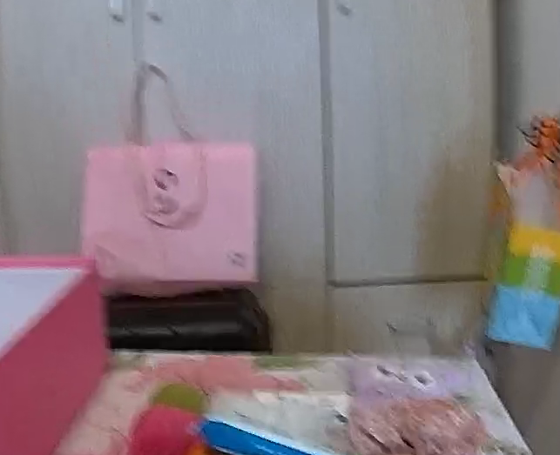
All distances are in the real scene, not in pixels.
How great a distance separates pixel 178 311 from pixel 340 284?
365 millimetres

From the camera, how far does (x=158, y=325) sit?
1088 mm

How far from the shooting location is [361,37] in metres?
1.226

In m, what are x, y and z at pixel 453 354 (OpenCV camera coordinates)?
(0.372, 0.264, 1.333)

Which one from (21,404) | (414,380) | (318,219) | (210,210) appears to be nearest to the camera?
(21,404)

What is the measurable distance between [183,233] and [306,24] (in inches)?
18.34

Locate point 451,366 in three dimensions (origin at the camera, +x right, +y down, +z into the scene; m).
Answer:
(0.168, 0.132, 0.606)

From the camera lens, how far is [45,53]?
46.22 inches

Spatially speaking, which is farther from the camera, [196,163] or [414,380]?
[196,163]

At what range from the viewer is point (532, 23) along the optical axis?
3.643 feet

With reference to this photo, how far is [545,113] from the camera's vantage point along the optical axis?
41.87 inches

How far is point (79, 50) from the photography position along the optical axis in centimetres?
118.0

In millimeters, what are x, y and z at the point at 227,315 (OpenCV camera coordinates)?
(-91, 152, 1118)

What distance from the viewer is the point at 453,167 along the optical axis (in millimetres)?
1300

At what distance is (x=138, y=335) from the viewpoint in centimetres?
107.5

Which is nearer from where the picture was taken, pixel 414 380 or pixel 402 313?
pixel 414 380

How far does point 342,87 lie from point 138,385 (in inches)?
32.88

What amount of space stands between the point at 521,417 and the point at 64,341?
3.098 feet

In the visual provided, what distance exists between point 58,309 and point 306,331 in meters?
0.911

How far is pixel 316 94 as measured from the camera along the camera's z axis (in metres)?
1.241

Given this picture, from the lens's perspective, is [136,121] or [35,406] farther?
[136,121]

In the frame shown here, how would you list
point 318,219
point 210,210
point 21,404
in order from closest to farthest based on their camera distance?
point 21,404 < point 210,210 < point 318,219

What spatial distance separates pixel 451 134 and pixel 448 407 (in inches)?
37.81
